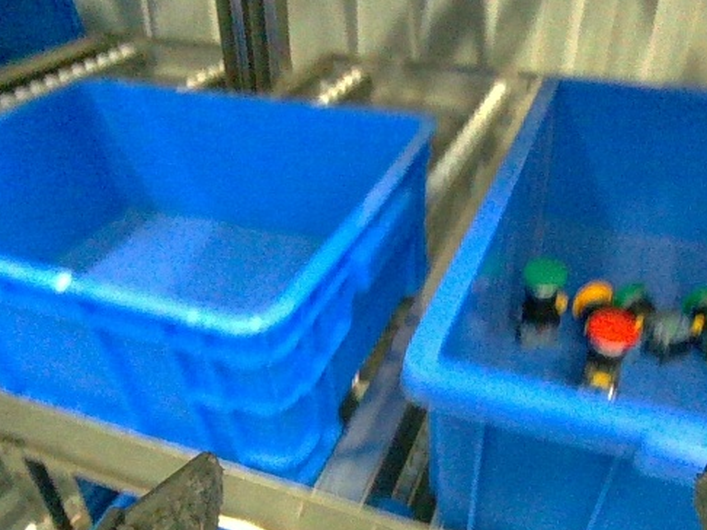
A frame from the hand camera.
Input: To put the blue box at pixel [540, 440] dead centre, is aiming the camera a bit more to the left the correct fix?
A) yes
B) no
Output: B)
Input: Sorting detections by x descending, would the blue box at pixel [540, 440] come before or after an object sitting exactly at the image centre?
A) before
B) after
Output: A)
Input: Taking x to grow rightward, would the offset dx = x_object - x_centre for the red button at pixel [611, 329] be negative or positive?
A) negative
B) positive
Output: B)
